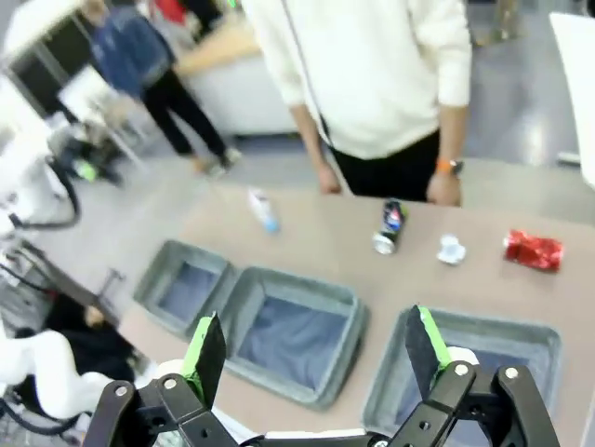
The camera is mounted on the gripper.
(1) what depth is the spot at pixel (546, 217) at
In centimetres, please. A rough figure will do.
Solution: 145 centimetres
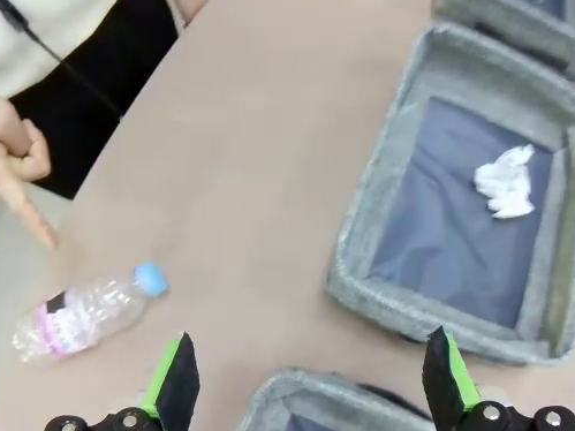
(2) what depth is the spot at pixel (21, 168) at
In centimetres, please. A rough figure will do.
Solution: 34 centimetres
